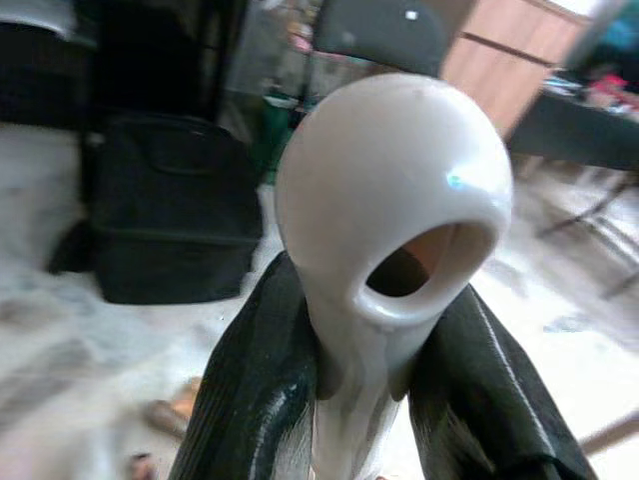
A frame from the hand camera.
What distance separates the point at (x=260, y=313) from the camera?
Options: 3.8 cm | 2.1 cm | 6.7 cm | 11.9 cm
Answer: 6.7 cm
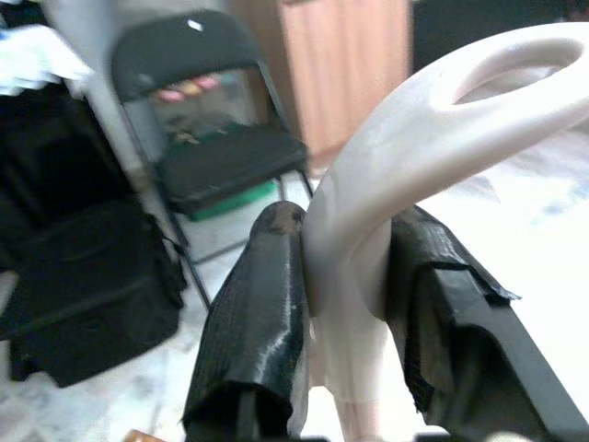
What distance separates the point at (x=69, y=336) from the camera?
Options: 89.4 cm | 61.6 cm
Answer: 89.4 cm
